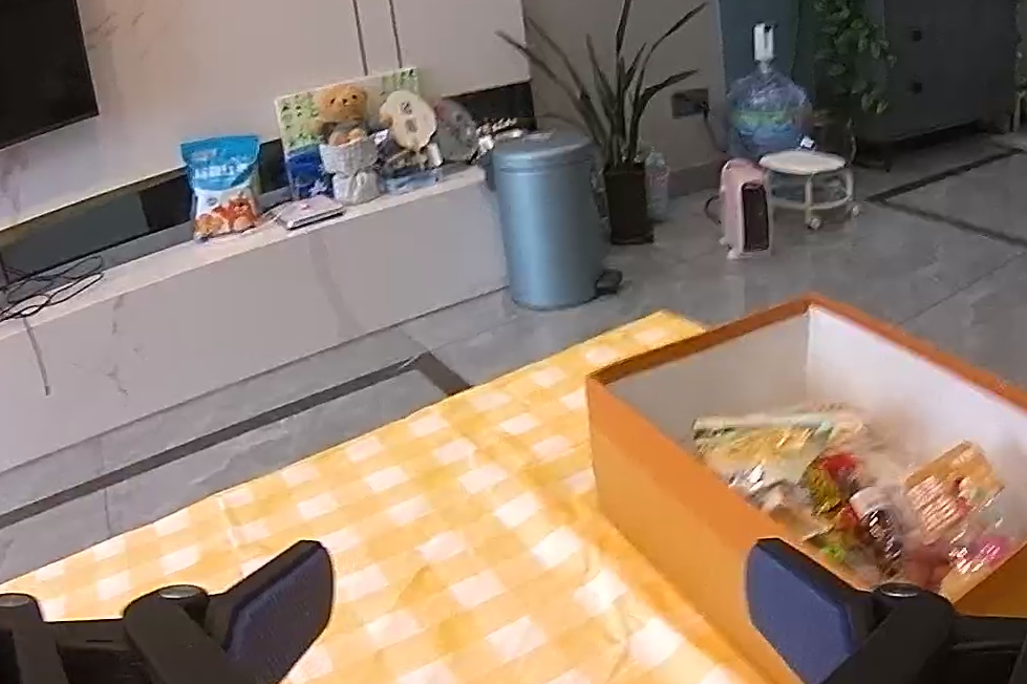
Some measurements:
### Would taping a card over the left half of the image leave the orange box near (798, 353) mostly uncovered?
Yes

### To get the orange box near (798, 353) out of the picture by the longest sideways route, do I slide it left or right?
Left

